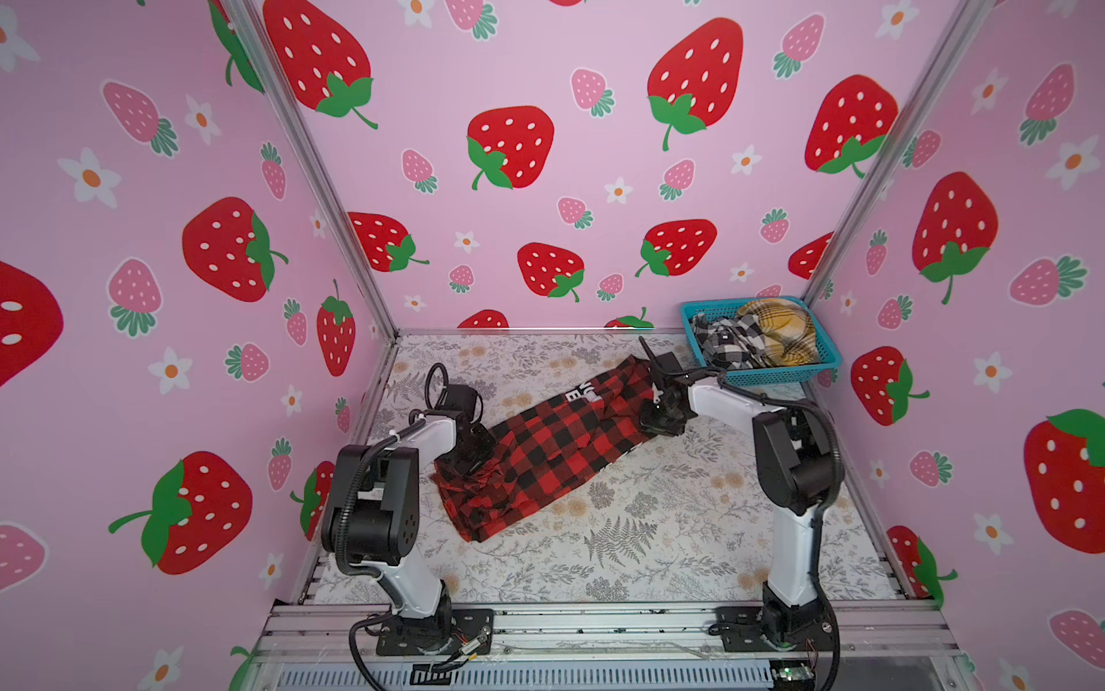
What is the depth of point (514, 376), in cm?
113.7
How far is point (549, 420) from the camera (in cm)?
101.5
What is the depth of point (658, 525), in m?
0.879
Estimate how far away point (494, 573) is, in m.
0.822
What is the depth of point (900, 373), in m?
0.861
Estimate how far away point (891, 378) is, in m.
0.883
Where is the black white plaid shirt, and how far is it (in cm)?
(737, 343), 107.9 cm
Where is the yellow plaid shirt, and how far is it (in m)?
(788, 333), 1.090 m
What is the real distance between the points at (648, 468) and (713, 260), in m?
0.561
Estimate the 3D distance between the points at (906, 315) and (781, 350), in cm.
28.3
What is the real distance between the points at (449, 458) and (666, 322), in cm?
73.9
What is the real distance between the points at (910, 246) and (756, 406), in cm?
55.0
